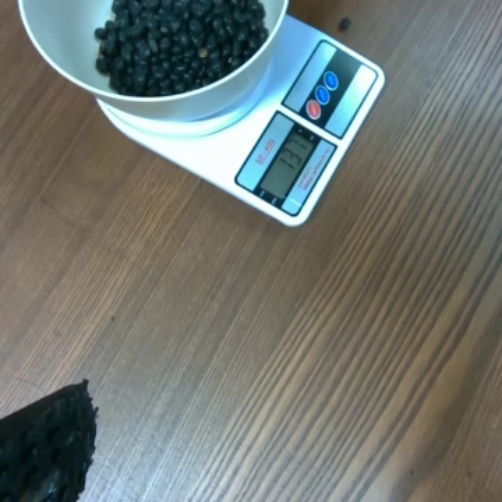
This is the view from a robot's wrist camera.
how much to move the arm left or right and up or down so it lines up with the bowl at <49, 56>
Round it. Left by 0.15 m and up by 0.06 m
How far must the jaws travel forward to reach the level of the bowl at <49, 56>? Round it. Approximately 0.21 m
